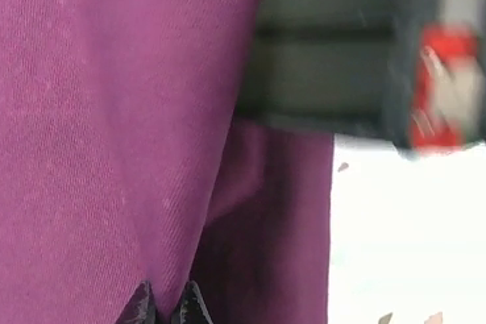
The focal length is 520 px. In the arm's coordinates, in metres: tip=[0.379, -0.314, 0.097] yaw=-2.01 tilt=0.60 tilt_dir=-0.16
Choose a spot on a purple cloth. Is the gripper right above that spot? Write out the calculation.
Purple cloth: pixel (5, 59)
Spot straight below the gripper: (190, 255)
Error right in the picture ≈ -0.072 m
Error up in the picture ≈ 0.063 m
Picture right, in the arm's axes = (cos(yaw), sin(yaw)) = (cos(-2.01), sin(-2.01)) = (-0.425, -0.905)
Picture up, in the arm's axes = (-sin(yaw), cos(yaw)) = (0.905, -0.425)
Move = error right × picture right + error up × picture up = -0.072 × (-0.425, -0.905) + 0.063 × (0.905, -0.425) = (0.088, 0.038) m
Goal = tip + move = (0.379, -0.314) + (0.088, 0.038) = (0.467, -0.276) m
Distance to move = √(0.088² + 0.038²) = 0.096 m
Lined up (within 0.02 m)? 0.096 ≥ 0.02, so no
